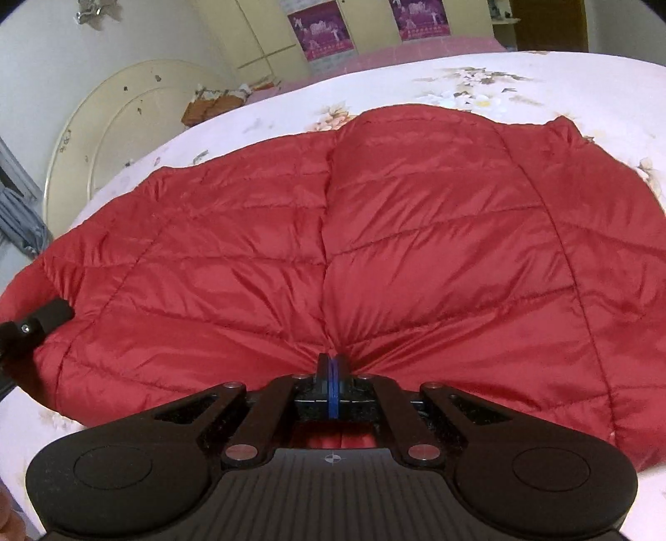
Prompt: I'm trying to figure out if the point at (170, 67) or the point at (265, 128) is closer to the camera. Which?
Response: the point at (265, 128)

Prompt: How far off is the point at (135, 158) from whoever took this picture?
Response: roughly 1172 mm

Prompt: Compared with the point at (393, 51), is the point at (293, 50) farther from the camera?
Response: yes

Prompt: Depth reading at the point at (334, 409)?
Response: roughly 90 mm

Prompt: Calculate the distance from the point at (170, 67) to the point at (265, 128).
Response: roughly 1554 mm

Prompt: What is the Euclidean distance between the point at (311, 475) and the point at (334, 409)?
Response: roughly 38 mm

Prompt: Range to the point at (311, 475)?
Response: roughly 52 mm

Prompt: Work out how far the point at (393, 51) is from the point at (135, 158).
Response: roughly 1471 mm

